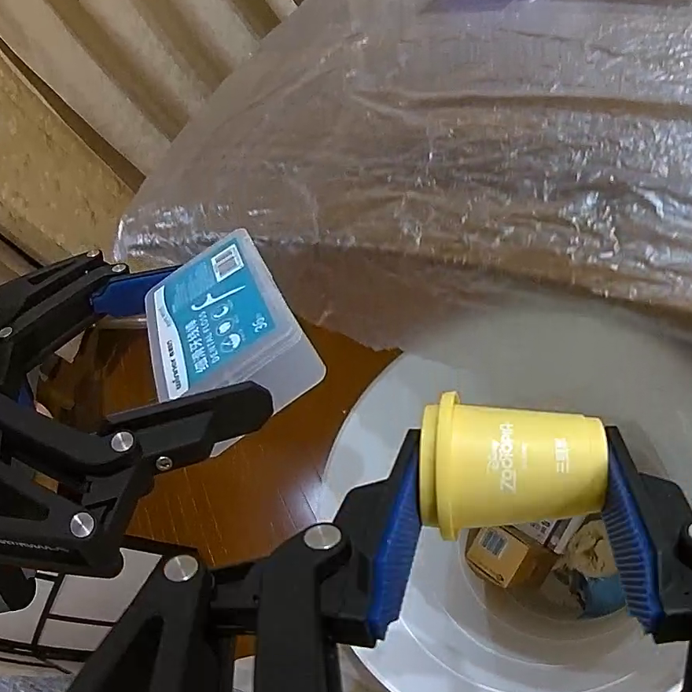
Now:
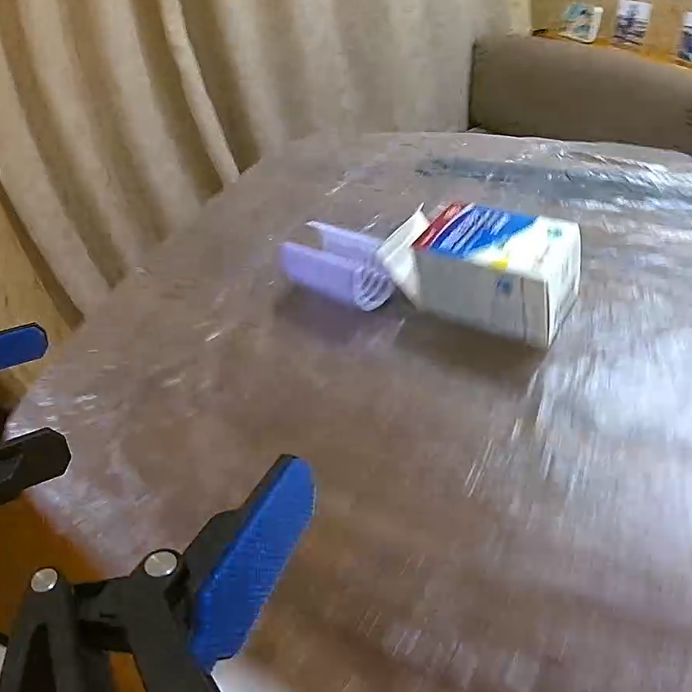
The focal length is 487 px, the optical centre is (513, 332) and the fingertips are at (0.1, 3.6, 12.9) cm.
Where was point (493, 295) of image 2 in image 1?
out of view
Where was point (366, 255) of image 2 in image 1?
out of view
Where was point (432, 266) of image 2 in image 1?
out of view
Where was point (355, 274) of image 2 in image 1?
out of view
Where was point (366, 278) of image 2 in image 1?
out of view
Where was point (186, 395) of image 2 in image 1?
[338, 87]
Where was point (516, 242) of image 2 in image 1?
out of view
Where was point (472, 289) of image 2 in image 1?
out of view
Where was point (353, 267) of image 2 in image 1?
out of view
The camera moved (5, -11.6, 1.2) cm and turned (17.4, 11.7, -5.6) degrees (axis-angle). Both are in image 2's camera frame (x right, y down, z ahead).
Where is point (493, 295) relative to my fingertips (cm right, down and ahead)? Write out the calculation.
Match in image 1: out of view, so can't triangulate
Depth ≈ 24.6 cm
Right of the camera = (x - centre x) · depth / focal length = (493 - 513) · 24.6 / 487 = -1.0 cm
Down from the camera = (y - centre y) · depth / focal length = (295 - 332) · 24.6 / 487 = -1.9 cm
From the fingertips = (right, down, depth) - fingertips = (-1.0, -1.9, 24.6) - (0.1, 3.6, 12.9) = (-1.1, -5.5, 11.7) cm
Would the fingertips close on that exact spot? no
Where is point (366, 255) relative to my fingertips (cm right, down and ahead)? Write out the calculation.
Match in image 1: out of view, so can't triangulate
Depth ≈ 26.8 cm
Right of the camera ≈ -8.4 cm
Down from the camera ≈ -4.4 cm
From the fingertips = (right, down, depth) - fingertips = (-8.4, -4.4, 26.8) - (0.1, 3.6, 12.9) = (-8.5, -8.0, 13.9) cm
Would the fingertips close on that exact spot? no
